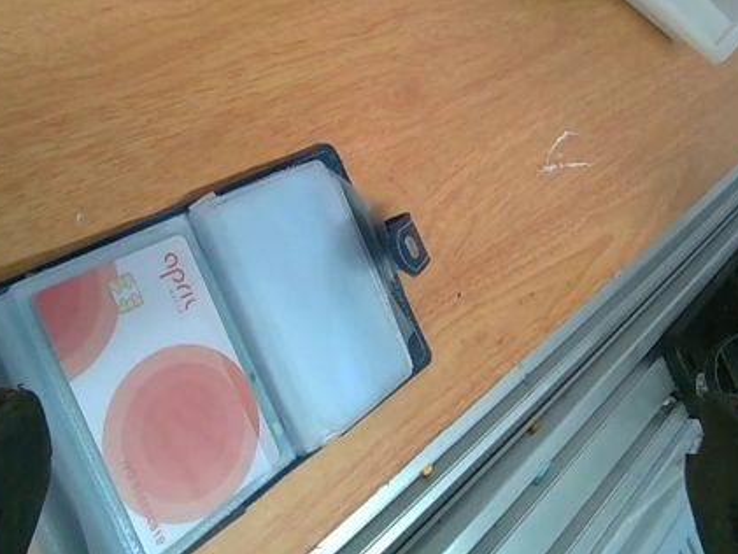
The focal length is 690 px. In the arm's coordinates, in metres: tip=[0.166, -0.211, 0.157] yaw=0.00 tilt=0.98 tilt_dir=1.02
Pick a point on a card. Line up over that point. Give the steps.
Card: pixel (160, 381)
Where the gripper would land: (83, 423)
Error right in the picture ≈ 0.022 m
Error up in the picture ≈ 0.013 m
Picture right, in the arm's axes = (cos(yaw), sin(yaw)) = (cos(0.00), sin(0.00)) = (1.000, 0.000)
Picture up, in the arm's axes = (-sin(yaw), cos(yaw)) = (0.000, 1.000)
Move = error right × picture right + error up × picture up = 0.022 × (1.000, 0.000) + 0.013 × (0.000, 1.000) = (0.022, 0.013) m
New position = tip + move = (0.166, -0.211) + (0.022, 0.013) = (0.188, -0.198) m
Distance to move = √(0.022² + 0.013²) = 0.026 m
Lined up already (within 0.02 m)? 0.026 ≥ 0.02, so no
